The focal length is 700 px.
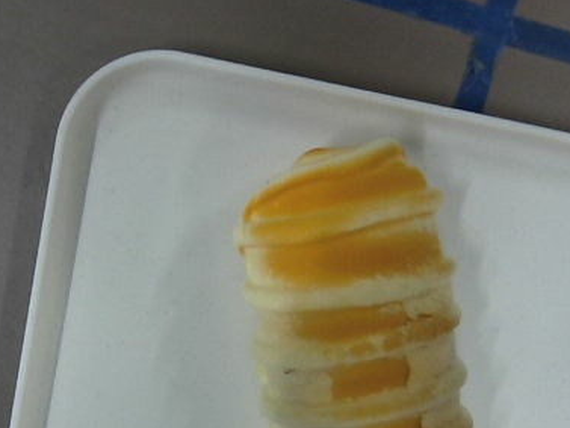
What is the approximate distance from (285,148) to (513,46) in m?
0.083

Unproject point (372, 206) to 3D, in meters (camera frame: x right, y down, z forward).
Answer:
(0.025, -0.002, 0.209)

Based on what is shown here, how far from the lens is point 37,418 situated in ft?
0.784

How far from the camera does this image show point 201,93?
235 mm

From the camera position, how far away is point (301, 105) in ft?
0.781

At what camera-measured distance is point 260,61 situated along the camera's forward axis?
23.8 centimetres

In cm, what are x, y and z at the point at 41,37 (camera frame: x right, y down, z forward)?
(-8.1, -5.9, 23.1)

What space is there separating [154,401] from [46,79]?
0.117 m

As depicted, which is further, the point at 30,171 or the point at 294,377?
the point at 30,171

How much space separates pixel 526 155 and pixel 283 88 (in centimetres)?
8.5

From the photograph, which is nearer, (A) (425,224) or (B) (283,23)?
(A) (425,224)

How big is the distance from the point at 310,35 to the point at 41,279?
12.0 cm

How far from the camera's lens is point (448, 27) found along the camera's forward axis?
9.55 inches

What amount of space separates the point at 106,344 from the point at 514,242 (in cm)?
14.6

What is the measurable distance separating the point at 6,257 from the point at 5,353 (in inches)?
1.35

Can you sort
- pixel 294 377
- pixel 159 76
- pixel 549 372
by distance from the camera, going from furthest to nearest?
pixel 549 372 > pixel 159 76 > pixel 294 377

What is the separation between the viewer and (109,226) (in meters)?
0.237

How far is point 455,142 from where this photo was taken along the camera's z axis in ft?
0.800

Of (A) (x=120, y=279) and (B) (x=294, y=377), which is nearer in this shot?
(B) (x=294, y=377)

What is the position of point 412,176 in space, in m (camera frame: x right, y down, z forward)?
(0.038, -0.011, 0.218)

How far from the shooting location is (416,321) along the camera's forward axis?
0.211m

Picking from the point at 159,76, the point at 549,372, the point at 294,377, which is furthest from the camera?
the point at 549,372

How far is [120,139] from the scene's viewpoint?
235 millimetres
